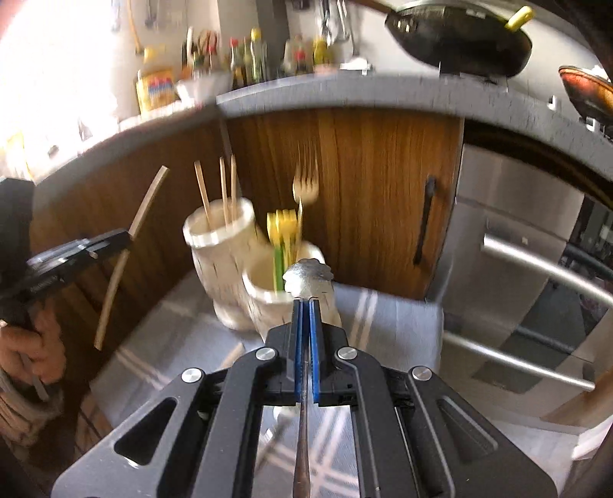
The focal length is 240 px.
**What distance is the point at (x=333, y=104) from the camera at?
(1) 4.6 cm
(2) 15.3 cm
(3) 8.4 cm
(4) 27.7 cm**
4

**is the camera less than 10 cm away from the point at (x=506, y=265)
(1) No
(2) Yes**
1

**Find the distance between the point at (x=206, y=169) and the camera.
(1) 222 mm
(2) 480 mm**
2

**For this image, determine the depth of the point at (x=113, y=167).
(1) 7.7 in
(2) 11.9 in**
2

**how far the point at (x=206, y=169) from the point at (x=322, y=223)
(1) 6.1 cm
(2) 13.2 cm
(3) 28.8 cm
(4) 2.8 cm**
3

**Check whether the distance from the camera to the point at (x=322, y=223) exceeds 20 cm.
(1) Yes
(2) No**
1

